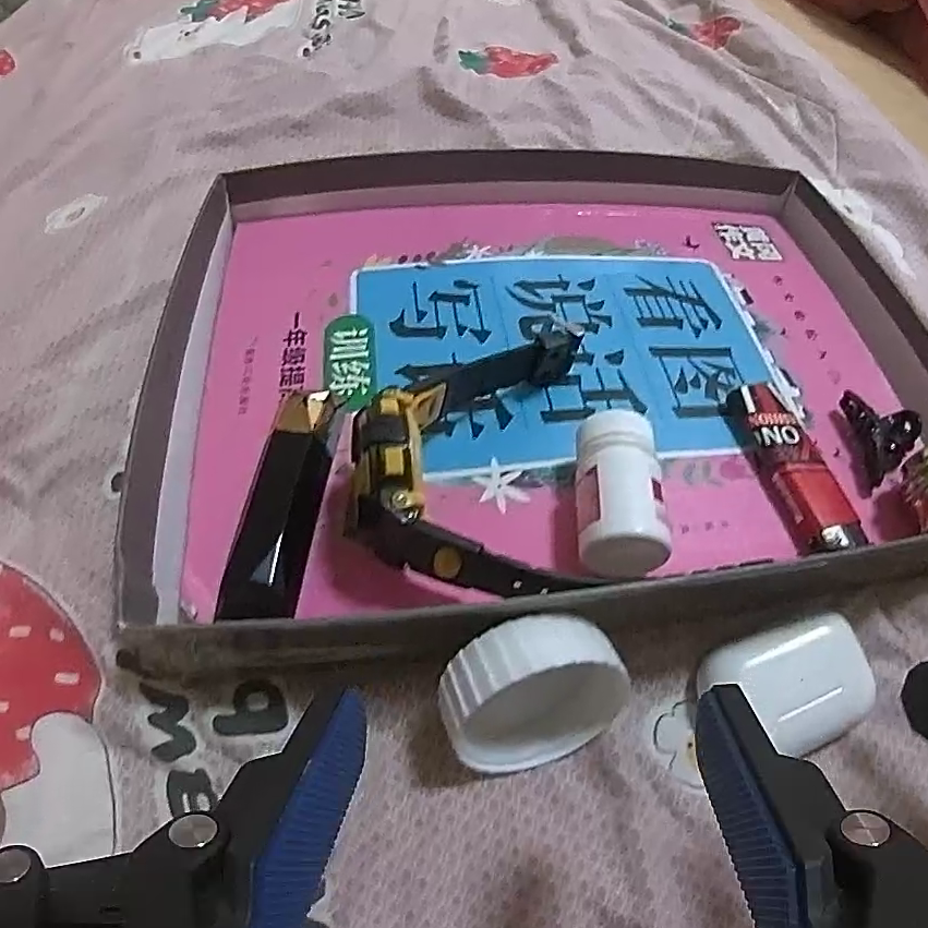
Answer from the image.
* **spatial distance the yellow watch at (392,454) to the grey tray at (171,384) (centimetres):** 10.2
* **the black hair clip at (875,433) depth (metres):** 0.235
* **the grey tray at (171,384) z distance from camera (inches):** 8.1
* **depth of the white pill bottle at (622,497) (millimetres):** 189
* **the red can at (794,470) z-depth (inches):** 8.8
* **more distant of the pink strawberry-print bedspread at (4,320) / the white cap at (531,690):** pink strawberry-print bedspread
